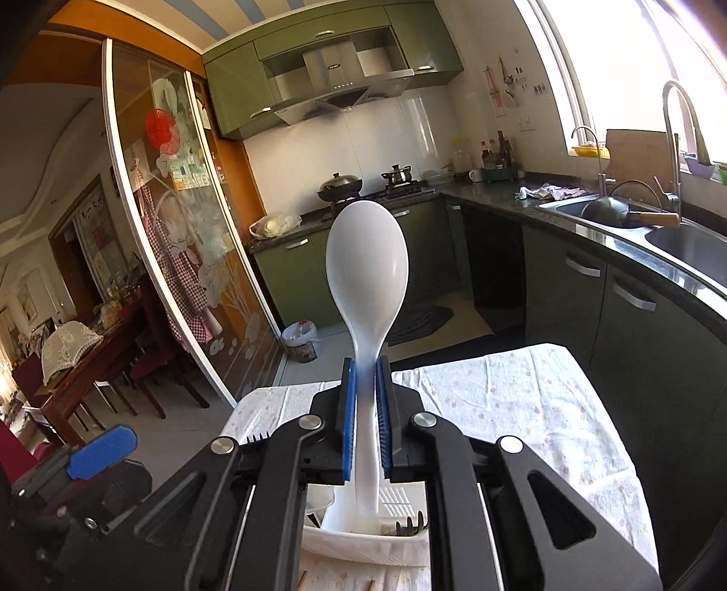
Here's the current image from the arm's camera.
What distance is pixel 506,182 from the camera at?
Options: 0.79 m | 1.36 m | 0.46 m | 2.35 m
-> 1.36 m
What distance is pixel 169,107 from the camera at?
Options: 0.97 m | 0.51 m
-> 0.97 m
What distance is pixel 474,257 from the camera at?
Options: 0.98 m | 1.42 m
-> 1.42 m
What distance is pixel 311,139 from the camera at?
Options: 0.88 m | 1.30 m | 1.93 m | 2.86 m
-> 1.93 m
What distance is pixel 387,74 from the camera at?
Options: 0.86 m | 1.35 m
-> 1.35 m
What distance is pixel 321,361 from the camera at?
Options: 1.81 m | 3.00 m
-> 1.81 m
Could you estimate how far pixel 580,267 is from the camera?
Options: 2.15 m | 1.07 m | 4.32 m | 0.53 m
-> 0.53 m
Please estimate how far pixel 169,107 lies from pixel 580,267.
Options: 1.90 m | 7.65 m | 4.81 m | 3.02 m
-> 1.90 m
